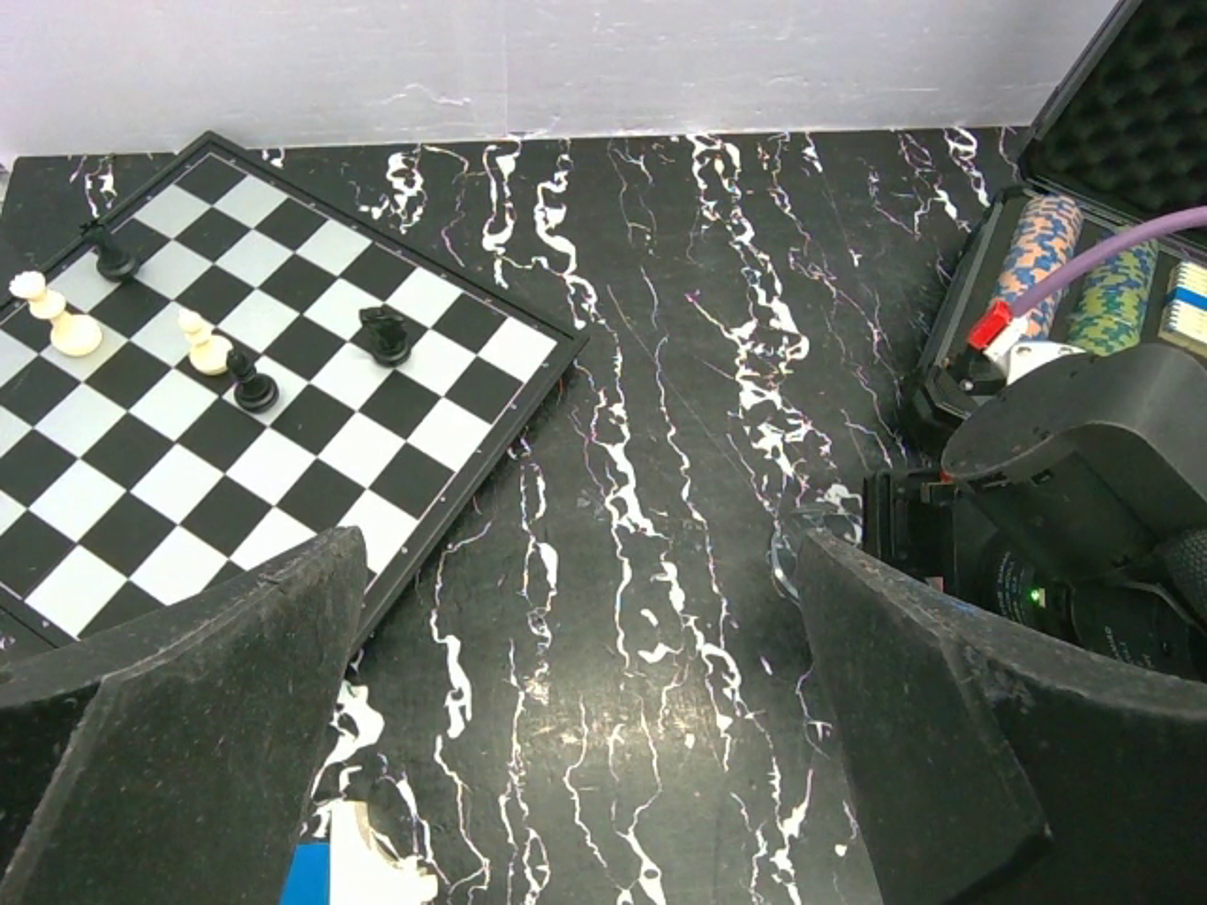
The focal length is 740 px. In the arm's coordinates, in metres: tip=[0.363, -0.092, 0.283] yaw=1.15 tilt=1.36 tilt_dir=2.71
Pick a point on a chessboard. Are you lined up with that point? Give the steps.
Chessboard: at (148, 491)
Where the gripper would land, going straight down: (538, 732)
Gap right in the picture ~ -0.219 m
Gap up in the picture ~ 0.117 m
Picture right, in the arm's axes = (cos(yaw), sin(yaw)) = (cos(1.15), sin(1.15)) = (0.408, 0.913)
Picture up, in the arm's axes = (-sin(yaw), cos(yaw)) = (-0.913, 0.408)
Move = gap right * picture right + gap up * picture up = -0.219 * (0.408, 0.913) + 0.117 * (-0.913, 0.408) = (-0.196, -0.152) m
Goal = tip + move = (0.363, -0.092) + (-0.196, -0.152) = (0.167, -0.244) m
Length of the move = sqrt((-0.196)**2 + (-0.152)**2) = 0.248 m
Lined up (within 0.02 m)? 0.248 >= 0.02, so no
